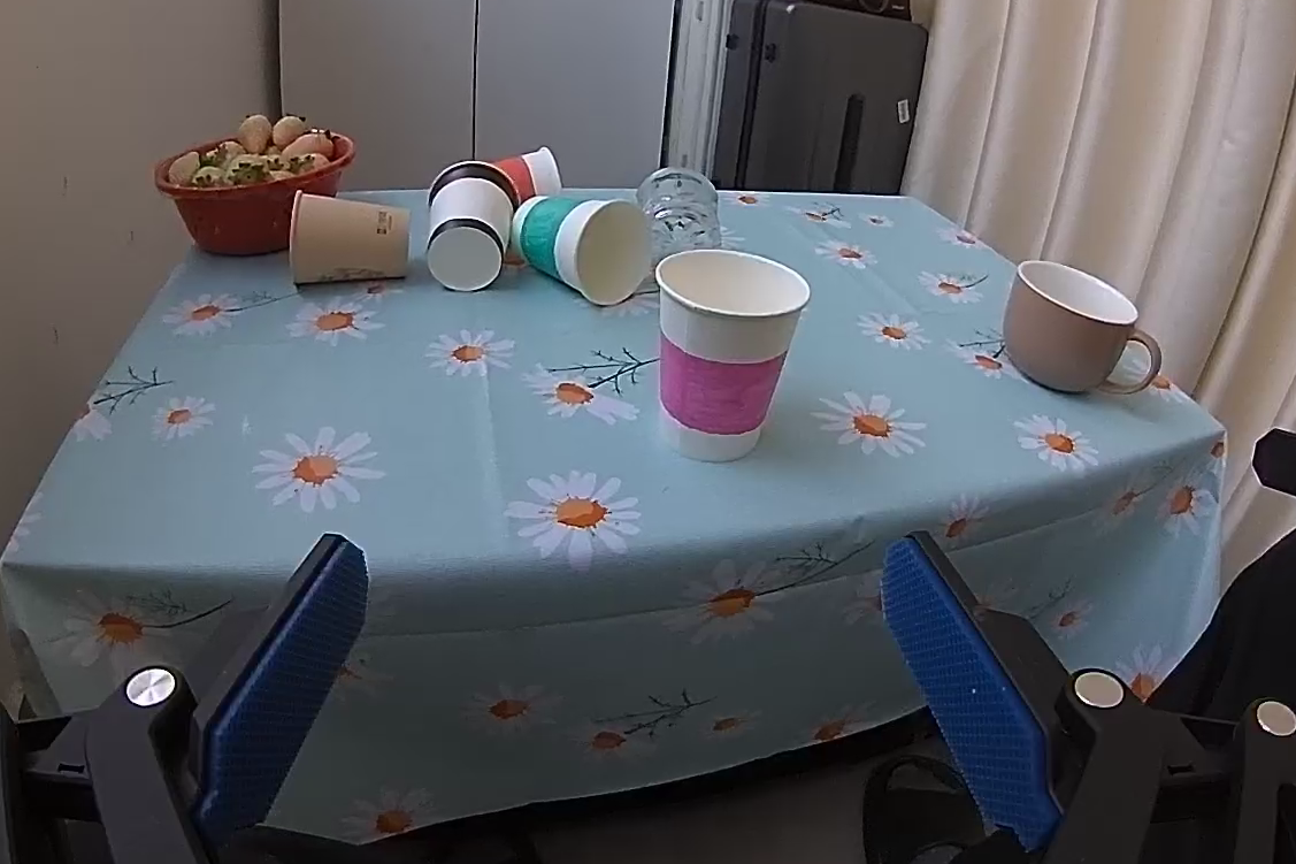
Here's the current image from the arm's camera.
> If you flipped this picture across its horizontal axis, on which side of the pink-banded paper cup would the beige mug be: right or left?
right
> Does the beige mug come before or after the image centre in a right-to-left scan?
before
